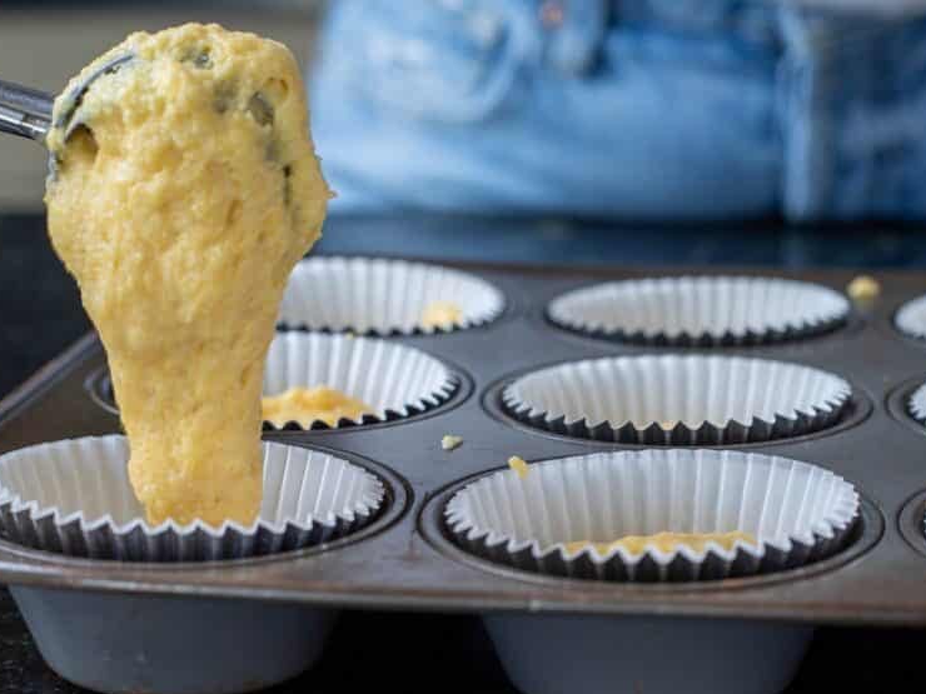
[request] Guess how far the batter dripping from scoop located at (187, 249) is from the lens.
[reply] I'd estimate 43.2 cm.
[request] How far is the muffin pan cup located at (119, 528) from where the picture was taken?
[reply] I'd estimate 44.3 cm.
[request] How much distance separates the camera from the white paper cupcake liner located at (653, 507)?
[reply] That's 48.1 cm.
[request] Would you say the spot at pixel (69, 680) is behind the spot at pixel (94, 408), depth-wise, from the camera's view?
[reply] No.
[request] If I'm looking through this camera, how far away is the spot at pixel (185, 205)?
[reply] Approximately 42.9 cm.
